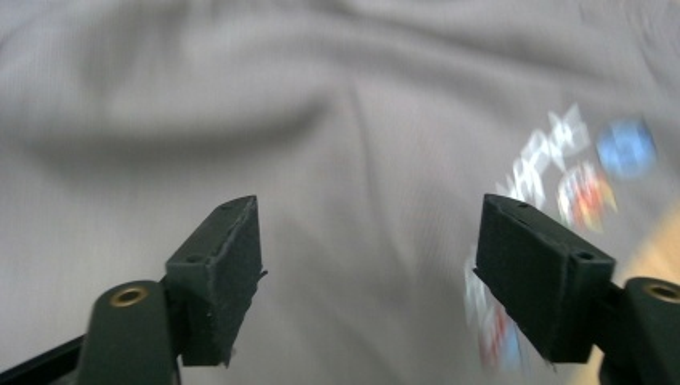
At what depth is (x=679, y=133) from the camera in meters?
0.176

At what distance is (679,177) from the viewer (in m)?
0.166

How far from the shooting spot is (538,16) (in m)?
0.196

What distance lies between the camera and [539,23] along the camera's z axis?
19.5 cm
